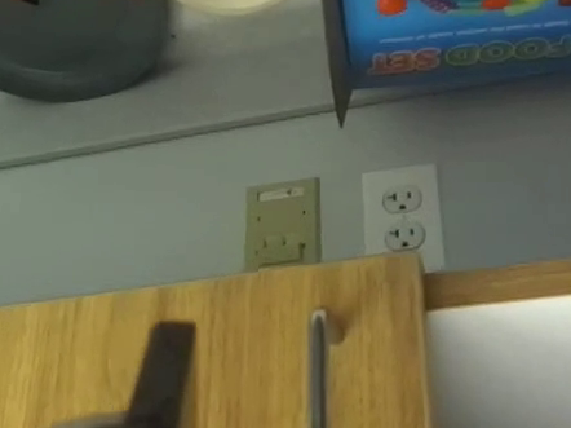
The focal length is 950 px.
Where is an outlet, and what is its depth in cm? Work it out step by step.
Position in the image: (398, 190)
Endpoints: (363, 221), (441, 217)
Span in pixels = √((441 − 363)² + (221 − 217)²) = 78 px
Physical span ≈ 6.7 cm
Distance from the camera = focal length × physical span ÷ span in pixels = 950 × 6.7 ÷ 78 = 81.6 cm
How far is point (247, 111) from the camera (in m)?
0.942
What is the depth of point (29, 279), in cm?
92.5
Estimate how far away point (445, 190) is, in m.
0.831
